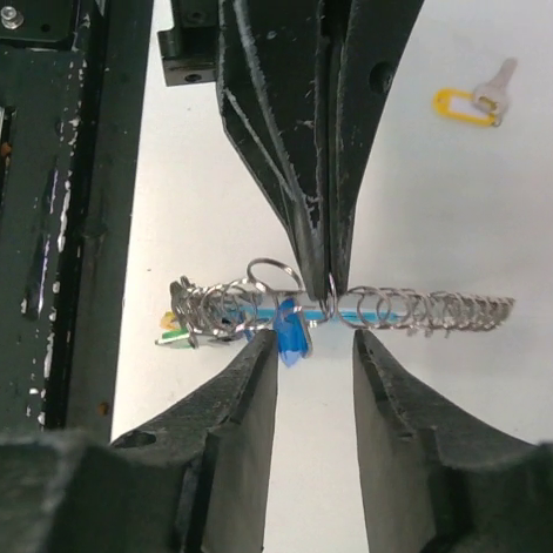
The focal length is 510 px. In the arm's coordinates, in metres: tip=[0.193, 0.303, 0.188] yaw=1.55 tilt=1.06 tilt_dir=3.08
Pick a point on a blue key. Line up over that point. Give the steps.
Blue key: at (291, 341)
Going straight down, the gripper lands at: (305, 346)
Offset right in the image ≈ -0.005 m
Offset up in the image ≈ 0.002 m
Image right, in the arm's axes = (cos(yaw), sin(yaw)) = (cos(1.55), sin(1.55)) = (0.021, 1.000)
Image up, in the arm's axes = (-sin(yaw), cos(yaw)) = (-1.000, 0.021)
Move = offset right × image right + offset up × image up = -0.005 × (0.021, 1.000) + 0.002 × (-1.000, 0.021) = (-0.002, -0.005) m
Goal = tip + move = (0.193, 0.303) + (-0.002, -0.005) = (0.191, 0.298) m
Length of the move = √((-0.002)² + (-0.005)²) = 0.005 m
Lined up before moving (within 0.02 m)? 0.005 < 0.02, so yes
